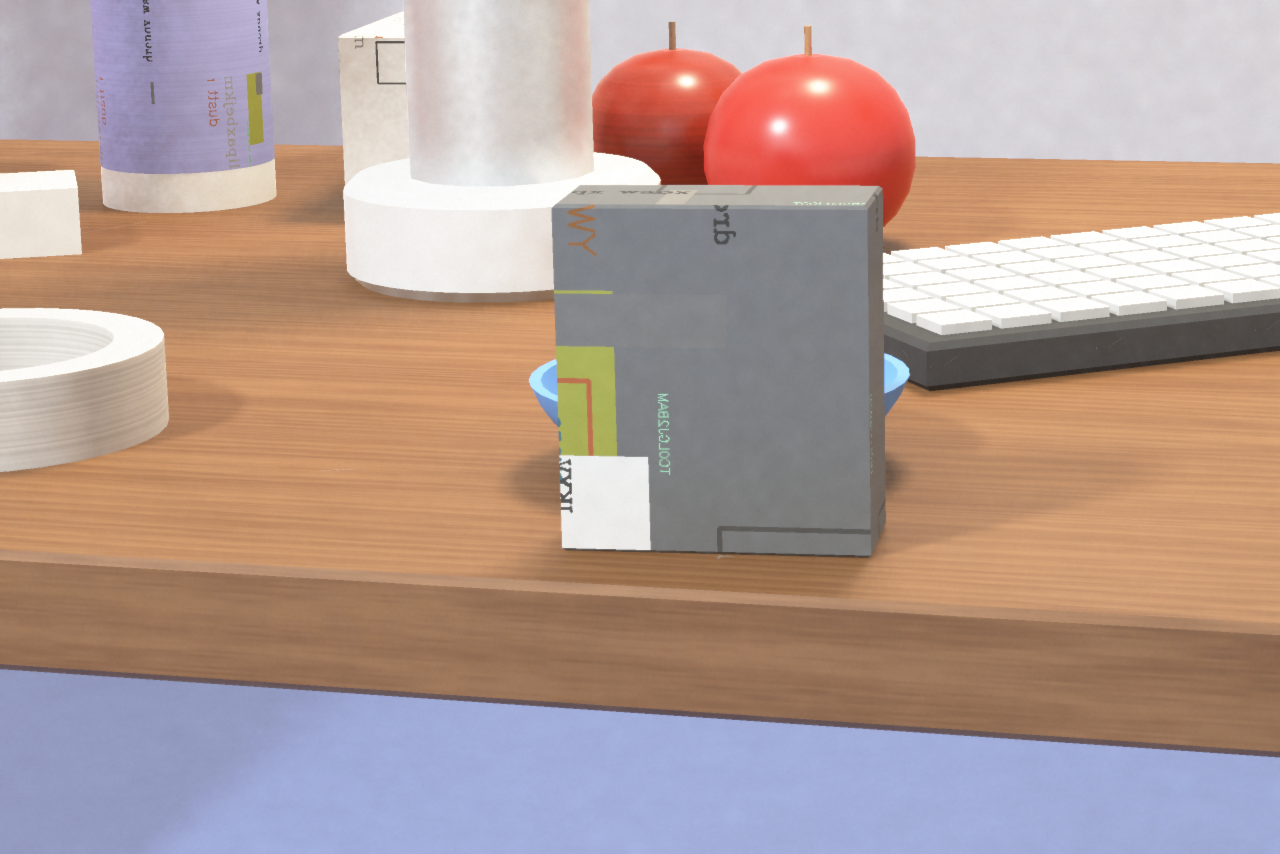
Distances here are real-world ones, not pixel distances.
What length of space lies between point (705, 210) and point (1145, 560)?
0.13m

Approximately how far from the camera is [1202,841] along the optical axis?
317.2 centimetres

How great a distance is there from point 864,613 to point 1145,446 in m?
0.16

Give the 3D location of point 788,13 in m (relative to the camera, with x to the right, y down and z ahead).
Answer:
(0.159, -0.442, 3.579)

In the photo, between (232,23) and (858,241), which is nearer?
(858,241)

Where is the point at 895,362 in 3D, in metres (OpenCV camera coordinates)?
(0.066, -0.017, 0.868)

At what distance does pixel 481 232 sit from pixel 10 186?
0.21 meters

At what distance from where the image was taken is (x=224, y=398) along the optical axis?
954 mm

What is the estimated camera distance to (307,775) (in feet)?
11.24

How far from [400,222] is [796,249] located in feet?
1.14

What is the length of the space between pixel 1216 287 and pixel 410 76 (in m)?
0.28

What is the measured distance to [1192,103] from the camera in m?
3.46

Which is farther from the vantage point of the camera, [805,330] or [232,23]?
[232,23]

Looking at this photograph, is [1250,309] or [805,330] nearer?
[805,330]

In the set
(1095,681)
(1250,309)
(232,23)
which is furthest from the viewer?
(232,23)

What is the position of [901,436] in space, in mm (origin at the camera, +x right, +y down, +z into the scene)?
(69, 3, 887)

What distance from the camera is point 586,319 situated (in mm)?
770

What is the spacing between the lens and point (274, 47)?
3.78 meters

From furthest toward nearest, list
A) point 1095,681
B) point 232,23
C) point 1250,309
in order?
point 232,23, point 1250,309, point 1095,681

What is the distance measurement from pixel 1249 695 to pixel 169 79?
0.65 metres

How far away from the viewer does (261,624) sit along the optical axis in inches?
30.73

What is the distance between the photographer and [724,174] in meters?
1.13

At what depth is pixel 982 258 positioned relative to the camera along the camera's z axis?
1043 millimetres
